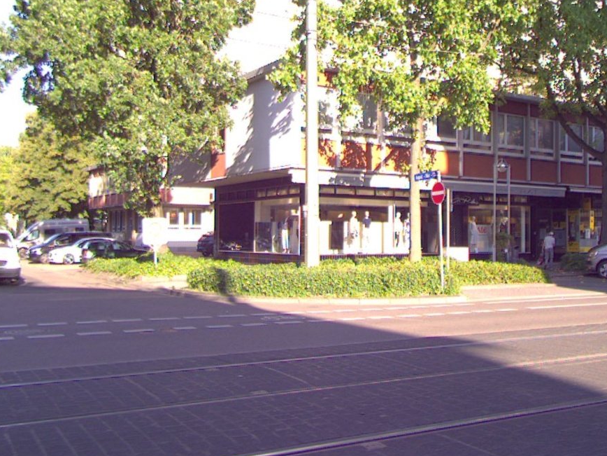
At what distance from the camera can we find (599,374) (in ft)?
25.7

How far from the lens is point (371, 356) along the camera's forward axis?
929cm

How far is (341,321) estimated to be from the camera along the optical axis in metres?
14.5

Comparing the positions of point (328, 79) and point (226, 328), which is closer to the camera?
point (226, 328)

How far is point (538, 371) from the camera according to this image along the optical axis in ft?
26.8

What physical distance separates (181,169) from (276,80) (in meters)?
13.7

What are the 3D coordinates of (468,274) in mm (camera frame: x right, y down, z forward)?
(5324, 1450, 22069)

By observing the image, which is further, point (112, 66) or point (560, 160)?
point (560, 160)

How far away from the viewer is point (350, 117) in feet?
80.4

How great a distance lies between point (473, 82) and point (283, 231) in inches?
453

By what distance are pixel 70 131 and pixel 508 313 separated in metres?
23.2

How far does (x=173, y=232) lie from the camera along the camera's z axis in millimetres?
59879

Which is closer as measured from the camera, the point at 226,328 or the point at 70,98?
the point at 226,328

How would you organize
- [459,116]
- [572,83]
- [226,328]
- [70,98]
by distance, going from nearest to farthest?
[226,328]
[459,116]
[70,98]
[572,83]

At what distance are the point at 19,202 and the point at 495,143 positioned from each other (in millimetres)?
59466

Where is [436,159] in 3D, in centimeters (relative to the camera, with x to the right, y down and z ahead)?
(592, -294, 3061)

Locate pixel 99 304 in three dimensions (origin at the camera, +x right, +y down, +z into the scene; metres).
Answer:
(-5.68, 2.03, 19.34)

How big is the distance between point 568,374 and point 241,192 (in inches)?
1072

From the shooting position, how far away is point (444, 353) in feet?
30.8

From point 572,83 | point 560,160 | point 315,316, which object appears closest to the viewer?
point 315,316

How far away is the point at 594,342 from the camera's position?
10.3 meters

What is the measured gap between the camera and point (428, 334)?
12068 millimetres

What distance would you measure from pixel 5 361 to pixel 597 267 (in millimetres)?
22631
